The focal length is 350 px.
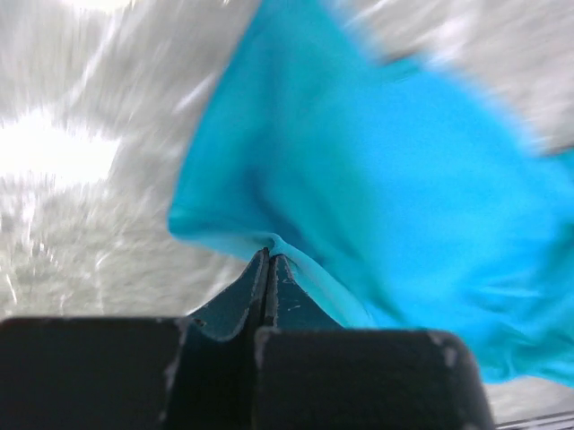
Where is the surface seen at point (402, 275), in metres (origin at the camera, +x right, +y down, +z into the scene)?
(0.098, 0.049, 0.295)

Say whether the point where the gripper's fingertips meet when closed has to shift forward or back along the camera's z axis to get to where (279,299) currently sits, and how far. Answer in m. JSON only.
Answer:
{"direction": "back", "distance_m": 0.057}

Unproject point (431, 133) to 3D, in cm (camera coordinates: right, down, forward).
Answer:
(10.4, -6.0, 24.9)

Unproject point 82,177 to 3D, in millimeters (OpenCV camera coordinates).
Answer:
(-113, -22, 193)

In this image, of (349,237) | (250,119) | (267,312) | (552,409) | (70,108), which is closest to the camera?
(267,312)

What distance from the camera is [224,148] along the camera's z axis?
0.21 meters

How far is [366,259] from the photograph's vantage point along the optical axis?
276mm

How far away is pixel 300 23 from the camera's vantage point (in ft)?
0.63

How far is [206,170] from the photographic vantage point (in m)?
0.21

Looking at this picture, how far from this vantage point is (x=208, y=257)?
24.3cm

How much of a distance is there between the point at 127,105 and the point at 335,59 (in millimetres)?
120

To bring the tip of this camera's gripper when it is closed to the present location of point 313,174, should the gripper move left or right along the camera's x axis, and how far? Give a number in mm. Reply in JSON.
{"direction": "right", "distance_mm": 24}

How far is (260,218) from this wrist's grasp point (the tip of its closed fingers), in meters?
0.09

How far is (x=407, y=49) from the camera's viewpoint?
220mm

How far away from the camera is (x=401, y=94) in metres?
0.23

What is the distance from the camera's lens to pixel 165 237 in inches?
8.89

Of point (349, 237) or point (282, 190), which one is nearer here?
point (282, 190)

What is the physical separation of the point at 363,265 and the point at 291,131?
0.12 m

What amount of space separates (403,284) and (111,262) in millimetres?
226

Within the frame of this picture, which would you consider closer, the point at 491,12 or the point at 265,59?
the point at 265,59

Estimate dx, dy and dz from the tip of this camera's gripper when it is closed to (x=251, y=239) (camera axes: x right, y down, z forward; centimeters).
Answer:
(-1.7, -0.3, 8.8)

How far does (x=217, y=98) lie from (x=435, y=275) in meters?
0.23

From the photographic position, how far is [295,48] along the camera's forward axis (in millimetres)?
195

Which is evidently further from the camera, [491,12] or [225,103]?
[491,12]

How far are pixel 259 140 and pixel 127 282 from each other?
0.13 m

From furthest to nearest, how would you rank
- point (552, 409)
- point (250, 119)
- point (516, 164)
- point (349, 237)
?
point (552, 409)
point (516, 164)
point (349, 237)
point (250, 119)

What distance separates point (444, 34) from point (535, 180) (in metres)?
0.16
